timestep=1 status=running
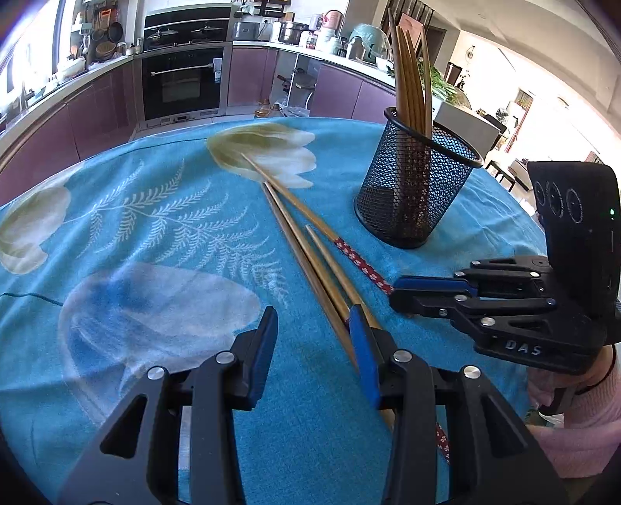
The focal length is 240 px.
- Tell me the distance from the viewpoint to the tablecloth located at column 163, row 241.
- Roughly 146 mm.
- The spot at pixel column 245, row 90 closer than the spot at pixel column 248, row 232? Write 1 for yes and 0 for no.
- 0
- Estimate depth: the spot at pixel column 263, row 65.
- Approximately 1694 mm.
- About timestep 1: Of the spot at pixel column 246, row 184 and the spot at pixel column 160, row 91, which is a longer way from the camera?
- The spot at pixel column 160, row 91 is farther.
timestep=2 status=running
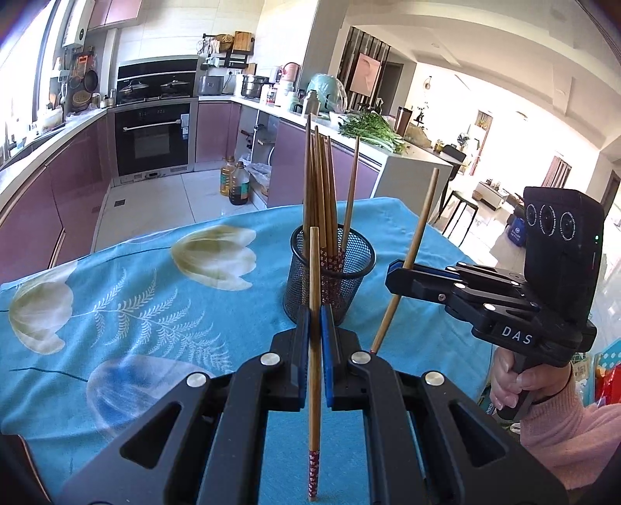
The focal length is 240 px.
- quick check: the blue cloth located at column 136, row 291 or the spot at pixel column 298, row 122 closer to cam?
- That's the blue cloth located at column 136, row 291.
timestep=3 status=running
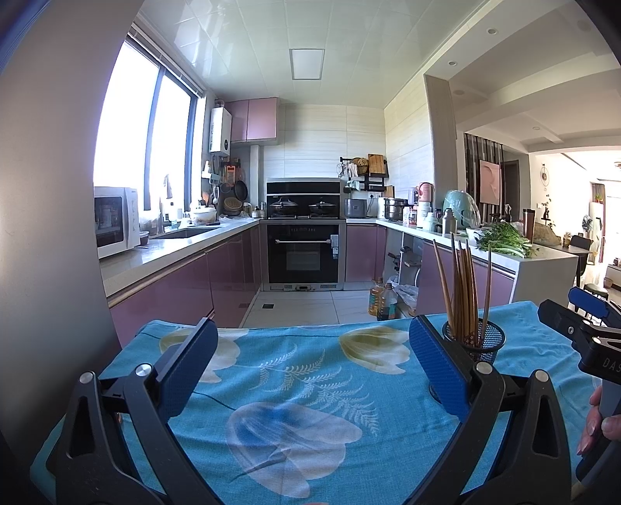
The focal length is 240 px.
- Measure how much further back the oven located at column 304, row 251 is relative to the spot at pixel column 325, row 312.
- About 418 mm further away.
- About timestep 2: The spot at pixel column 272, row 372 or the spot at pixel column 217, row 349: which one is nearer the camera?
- It's the spot at pixel column 272, row 372.
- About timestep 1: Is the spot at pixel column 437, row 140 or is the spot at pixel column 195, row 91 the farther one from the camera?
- The spot at pixel column 195, row 91 sits farther back.
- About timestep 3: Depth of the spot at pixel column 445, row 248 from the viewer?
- 1160 mm or so.
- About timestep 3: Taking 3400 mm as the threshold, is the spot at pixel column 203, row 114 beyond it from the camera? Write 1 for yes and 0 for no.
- 0
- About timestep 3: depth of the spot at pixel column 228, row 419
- It's 226 mm away.
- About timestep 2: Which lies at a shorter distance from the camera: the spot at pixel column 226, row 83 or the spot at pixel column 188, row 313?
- Going with the spot at pixel column 188, row 313.
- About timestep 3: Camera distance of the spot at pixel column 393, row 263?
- It's about 2065 mm away.
